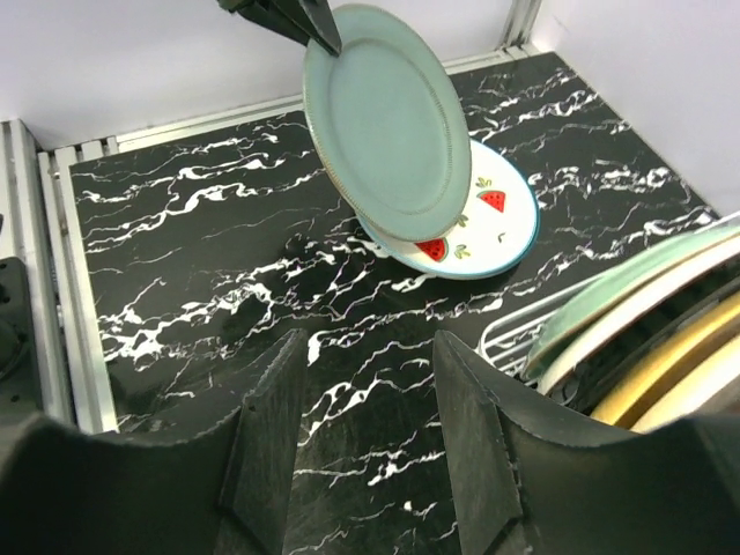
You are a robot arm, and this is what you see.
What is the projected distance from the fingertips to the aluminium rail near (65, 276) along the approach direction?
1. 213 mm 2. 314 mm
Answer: 1.
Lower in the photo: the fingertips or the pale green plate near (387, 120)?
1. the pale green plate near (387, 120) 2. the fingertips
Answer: 2.
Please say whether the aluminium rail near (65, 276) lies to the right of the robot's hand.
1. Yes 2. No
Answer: 2.
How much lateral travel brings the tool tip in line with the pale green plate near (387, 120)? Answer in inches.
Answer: right by 0.6 in
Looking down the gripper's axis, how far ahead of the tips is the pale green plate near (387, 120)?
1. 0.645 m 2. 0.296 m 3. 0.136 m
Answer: 2.
